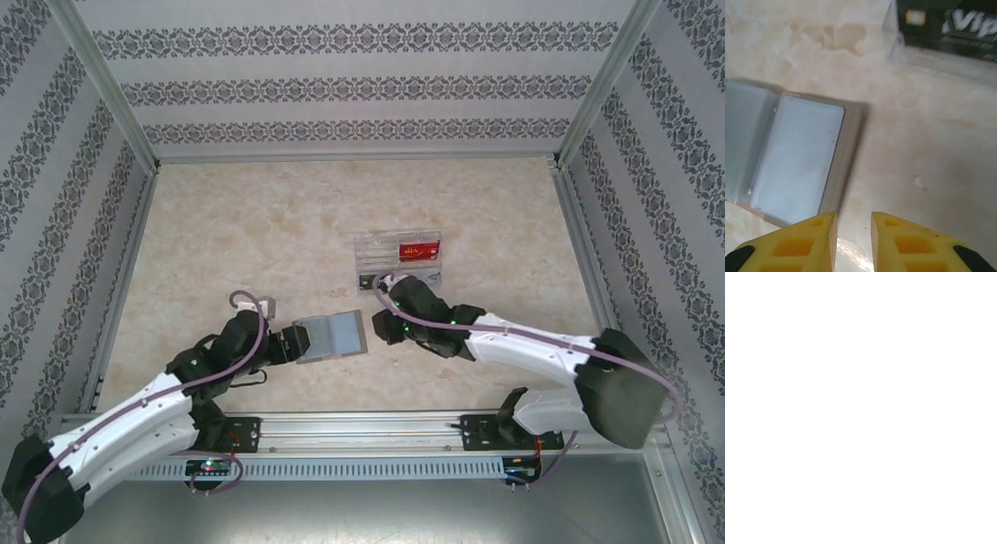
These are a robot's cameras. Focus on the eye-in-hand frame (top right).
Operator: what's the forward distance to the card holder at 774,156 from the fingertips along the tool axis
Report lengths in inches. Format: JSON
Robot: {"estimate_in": 3.3}
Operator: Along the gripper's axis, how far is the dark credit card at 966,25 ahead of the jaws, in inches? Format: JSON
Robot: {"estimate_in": 2.7}
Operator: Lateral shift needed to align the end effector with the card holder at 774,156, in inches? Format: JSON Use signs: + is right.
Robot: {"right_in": -2.5}
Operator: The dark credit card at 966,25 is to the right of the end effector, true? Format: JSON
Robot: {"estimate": true}
